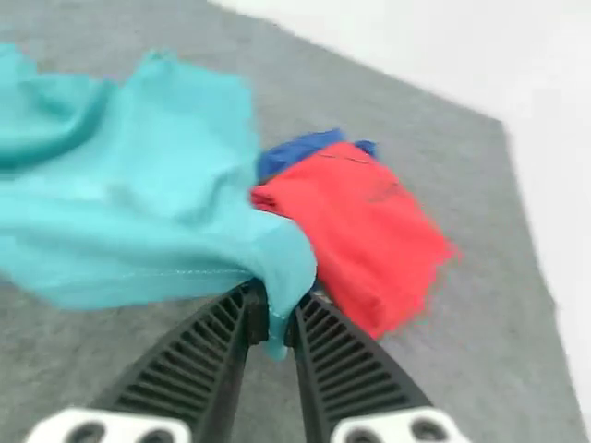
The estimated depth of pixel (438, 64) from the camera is 57.2cm.
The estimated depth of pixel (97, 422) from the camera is 7.1cm.
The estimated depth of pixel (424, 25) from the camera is 52.6cm.
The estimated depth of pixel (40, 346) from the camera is 27.8cm.
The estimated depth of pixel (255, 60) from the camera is 48.5cm.
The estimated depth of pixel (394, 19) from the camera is 52.1cm.
